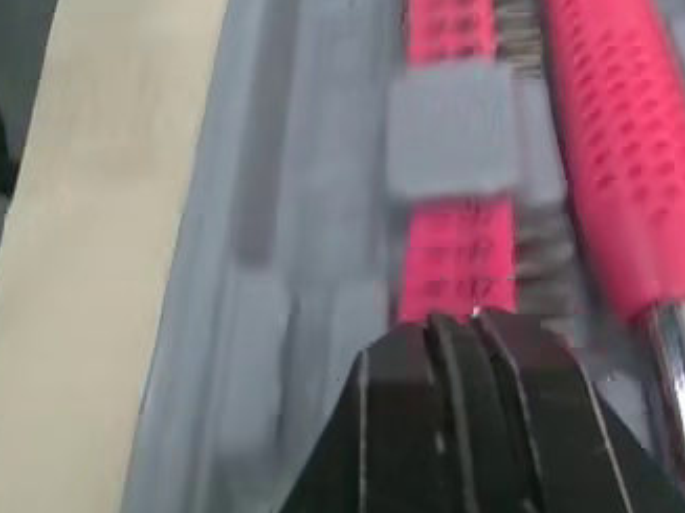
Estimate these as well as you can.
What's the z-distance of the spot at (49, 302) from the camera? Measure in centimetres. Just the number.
15.5
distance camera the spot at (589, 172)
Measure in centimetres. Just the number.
13.1
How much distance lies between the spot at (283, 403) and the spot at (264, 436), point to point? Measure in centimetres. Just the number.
0.7
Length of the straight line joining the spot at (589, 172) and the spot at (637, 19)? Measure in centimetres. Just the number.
3.5
